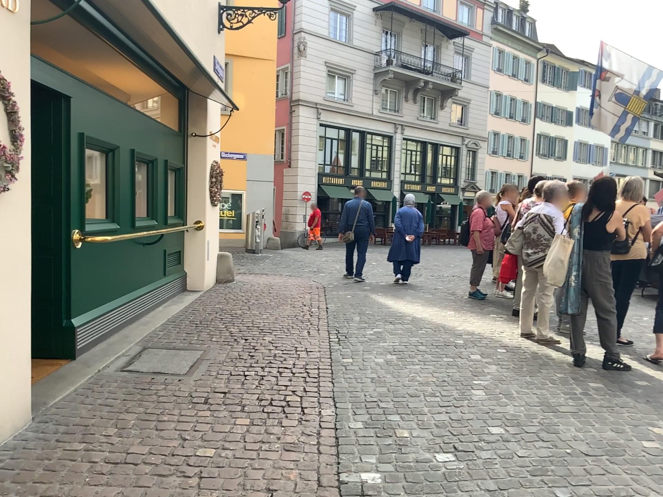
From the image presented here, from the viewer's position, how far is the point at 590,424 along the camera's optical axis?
11.0 feet

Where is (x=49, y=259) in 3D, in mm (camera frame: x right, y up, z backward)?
(-2119, -77, -4223)

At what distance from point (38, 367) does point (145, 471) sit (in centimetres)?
190

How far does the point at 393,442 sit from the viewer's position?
312 centimetres

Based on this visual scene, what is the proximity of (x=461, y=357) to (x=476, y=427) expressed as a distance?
1545 millimetres

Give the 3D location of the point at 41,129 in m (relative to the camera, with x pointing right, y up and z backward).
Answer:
(-2.08, 0.87, -4.03)

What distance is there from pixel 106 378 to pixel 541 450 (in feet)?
9.68

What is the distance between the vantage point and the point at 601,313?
461cm

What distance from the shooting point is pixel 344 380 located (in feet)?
14.0

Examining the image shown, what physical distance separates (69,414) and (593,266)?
404cm

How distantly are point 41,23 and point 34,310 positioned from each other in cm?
218

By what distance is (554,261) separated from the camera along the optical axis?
15.9ft

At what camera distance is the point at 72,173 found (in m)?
4.27

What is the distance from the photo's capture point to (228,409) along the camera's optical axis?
355cm

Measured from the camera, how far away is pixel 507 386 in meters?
4.05

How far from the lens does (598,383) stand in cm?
414

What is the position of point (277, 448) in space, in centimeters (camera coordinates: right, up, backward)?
(-27, -109, -303)

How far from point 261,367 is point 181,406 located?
1.01 meters
